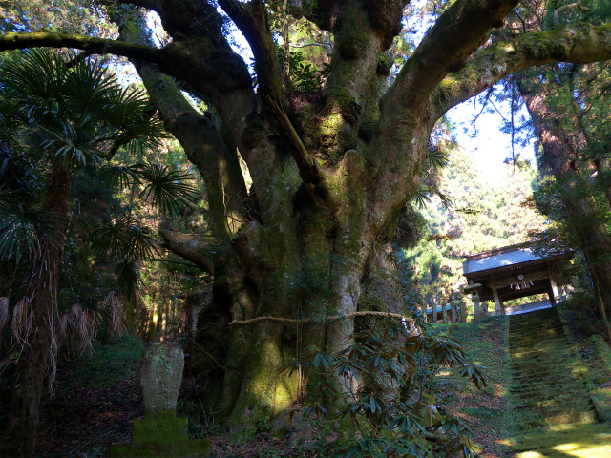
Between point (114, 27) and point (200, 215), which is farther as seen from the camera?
point (200, 215)

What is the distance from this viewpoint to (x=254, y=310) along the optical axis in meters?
5.57

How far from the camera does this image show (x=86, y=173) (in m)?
10.4

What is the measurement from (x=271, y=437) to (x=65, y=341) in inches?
153

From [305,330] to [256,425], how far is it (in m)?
1.09

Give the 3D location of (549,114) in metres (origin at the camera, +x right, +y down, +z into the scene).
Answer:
(6.33, -2.96, 11.65)

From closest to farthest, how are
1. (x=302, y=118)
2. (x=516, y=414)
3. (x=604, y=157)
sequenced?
(x=302, y=118)
(x=516, y=414)
(x=604, y=157)

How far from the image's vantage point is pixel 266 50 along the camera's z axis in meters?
5.55

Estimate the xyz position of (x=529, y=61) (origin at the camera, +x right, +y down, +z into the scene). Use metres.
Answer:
(3.07, -2.30, 6.15)

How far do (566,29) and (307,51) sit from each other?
6778 mm

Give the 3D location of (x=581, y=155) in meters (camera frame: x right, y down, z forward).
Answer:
(6.43, -1.72, 10.45)

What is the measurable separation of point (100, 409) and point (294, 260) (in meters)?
4.36

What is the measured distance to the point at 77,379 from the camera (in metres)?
8.86

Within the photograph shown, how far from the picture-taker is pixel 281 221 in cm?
575

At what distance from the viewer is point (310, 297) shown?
499cm

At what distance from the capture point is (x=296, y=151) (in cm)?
493

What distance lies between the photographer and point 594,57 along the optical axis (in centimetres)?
601

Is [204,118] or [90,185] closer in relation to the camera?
[204,118]

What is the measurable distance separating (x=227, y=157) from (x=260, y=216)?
3.68 ft

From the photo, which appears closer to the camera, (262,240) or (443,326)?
(262,240)

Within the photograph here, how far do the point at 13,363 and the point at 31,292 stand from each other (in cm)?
370

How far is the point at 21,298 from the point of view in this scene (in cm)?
524

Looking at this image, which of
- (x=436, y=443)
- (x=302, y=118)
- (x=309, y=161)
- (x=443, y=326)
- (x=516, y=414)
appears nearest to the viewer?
(x=436, y=443)
